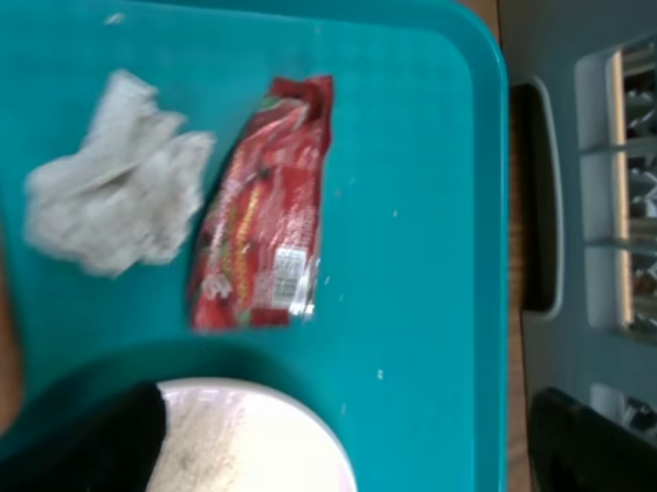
Q: lateral offset of the red crinkled snack wrapper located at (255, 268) from the end effector's fingertips.
A. 2 inches left
B. 2 inches right
Answer:
A
How far ahead of your fingertips is the red crinkled snack wrapper, counting only the way the gripper faces?
A. 5 inches
B. 2 inches
Answer:
A
